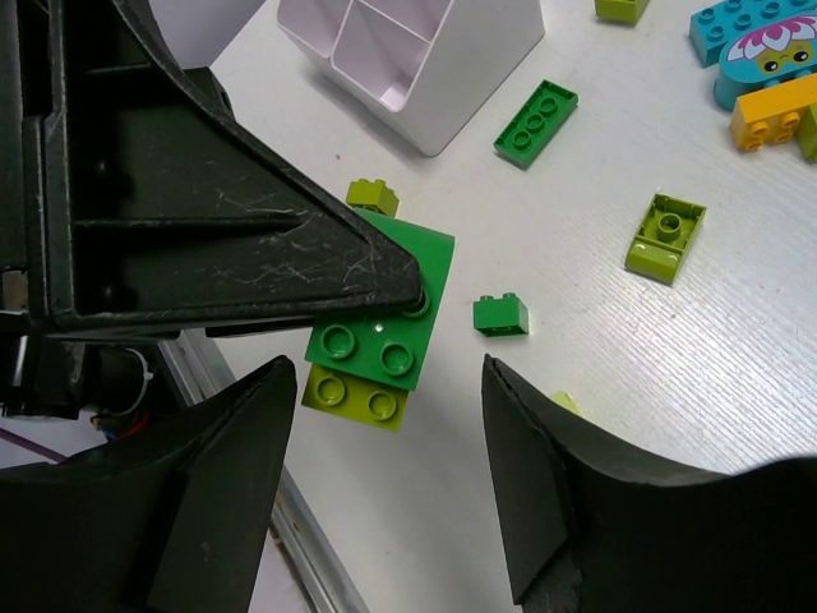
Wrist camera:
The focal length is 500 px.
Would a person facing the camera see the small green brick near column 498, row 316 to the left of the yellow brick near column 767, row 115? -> no
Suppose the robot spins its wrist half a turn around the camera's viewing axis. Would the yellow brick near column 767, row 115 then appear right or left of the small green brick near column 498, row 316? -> left
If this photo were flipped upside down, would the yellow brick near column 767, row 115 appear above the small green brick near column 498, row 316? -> no
